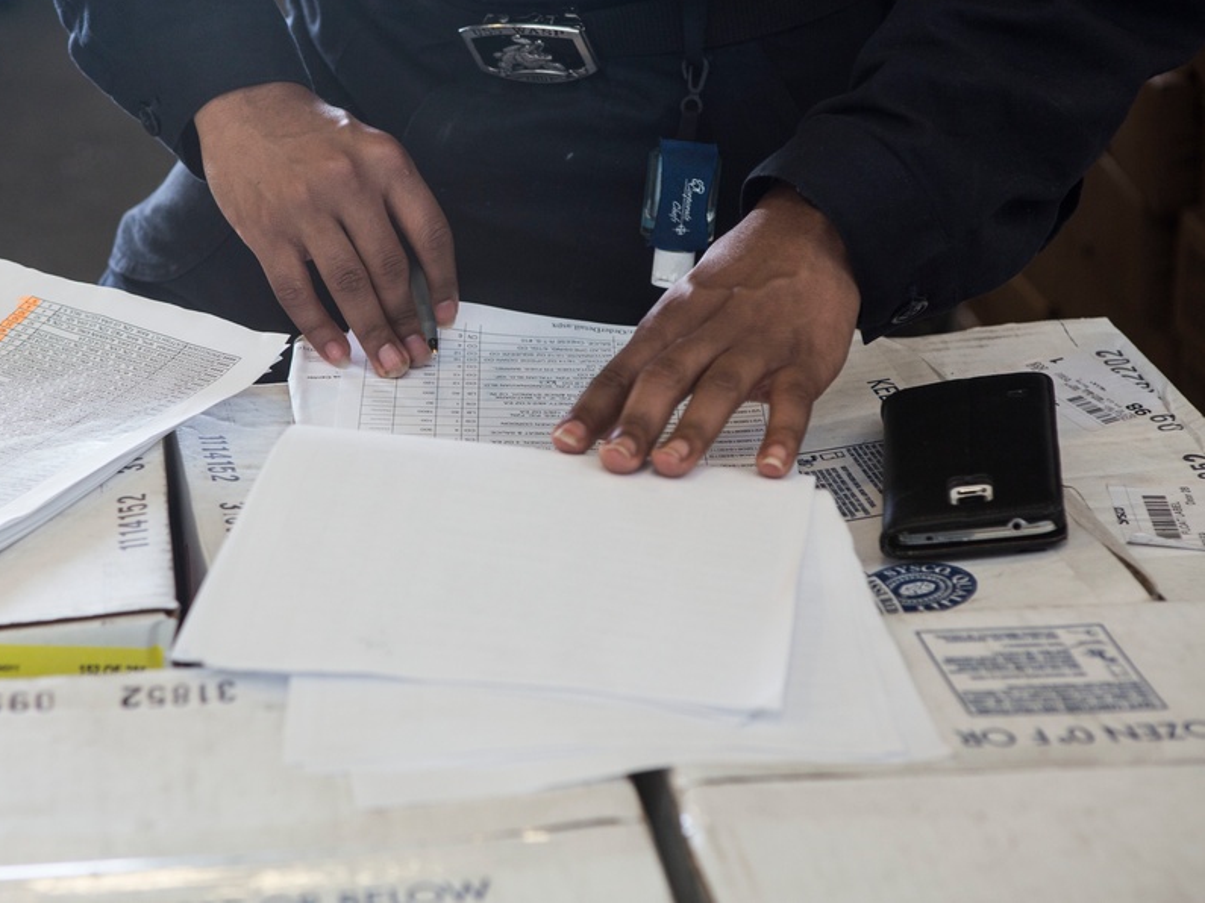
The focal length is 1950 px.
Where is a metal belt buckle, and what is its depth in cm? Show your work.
Position in the image: (531, 47)
Endpoints: (463, 40), (593, 55)
Size in pixels = √((593 − 463)² + (55 − 40)²) = 131 px
Actual size ≈ 6.8 cm
Depth = focal length × actual size ÷ size in pixels = 1950 × 6.8 ÷ 131 = 101.2 cm
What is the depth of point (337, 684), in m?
0.724
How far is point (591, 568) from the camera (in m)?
0.768
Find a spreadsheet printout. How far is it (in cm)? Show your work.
Position in the image: (485, 385)
Endpoints: (290, 381), (763, 408)
Size in pixels = √((763 − 290)² + (408 − 381)²) = 474 px
Actual size ≈ 22.5 cm
Depth = focal length × actual size ÷ size in pixels = 1950 × 22.5 ÷ 474 = 92.6 cm
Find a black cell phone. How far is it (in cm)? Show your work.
Position in the image: (972, 467)
Endpoints: (882, 550), (1052, 393)
Size in pixels = √((1052 − 882)² + (550 − 393)²) = 231 px
Actual size ≈ 9.8 cm
Depth = focal length × actual size ÷ size in pixels = 1950 × 9.8 ÷ 231 = 82.7 cm
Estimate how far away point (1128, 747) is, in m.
0.707
